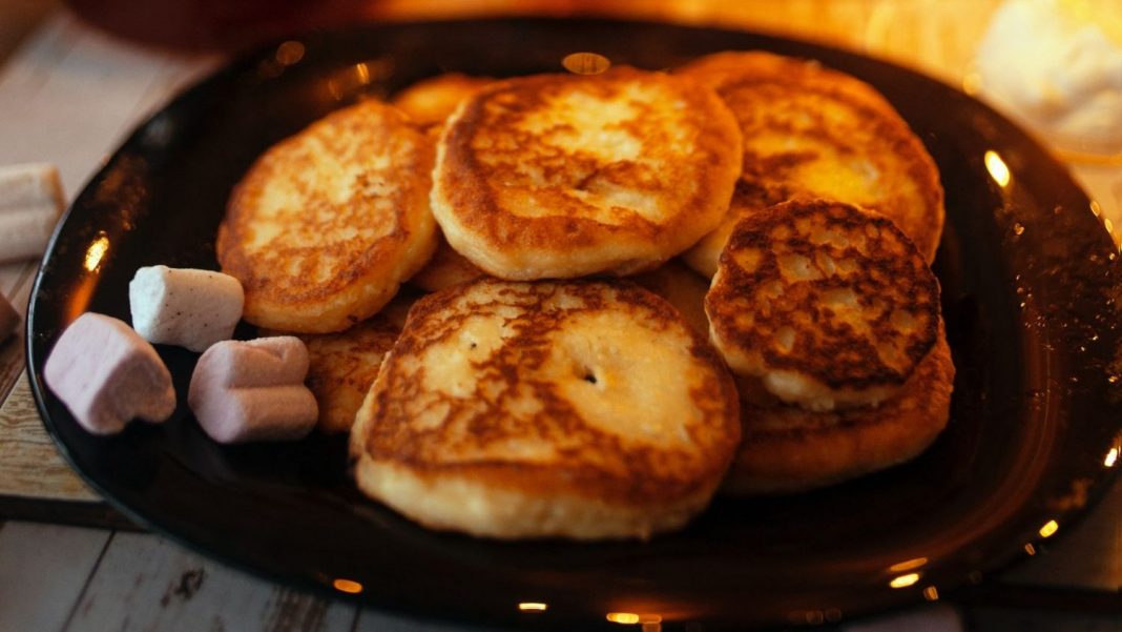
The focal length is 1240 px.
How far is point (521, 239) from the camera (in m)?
0.275
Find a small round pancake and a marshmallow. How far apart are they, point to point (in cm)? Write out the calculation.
Small round pancake: pixel (546, 413), depth: about 25.0 cm
Marshmallow: pixel (109, 375), depth: about 24.7 cm
Gap across the image: about 8.7 cm
Depth gap = 25.0 - 24.7 = 0.3 cm
Straight-line distance = sqrt(gap across the image^2 + depth gap^2) = sqrt(8.7^2 + 0.3^2) = 8.7 cm
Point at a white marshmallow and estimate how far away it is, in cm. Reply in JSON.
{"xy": [184, 305], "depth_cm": 27.1}
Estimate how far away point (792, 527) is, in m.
0.248
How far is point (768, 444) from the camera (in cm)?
25.5
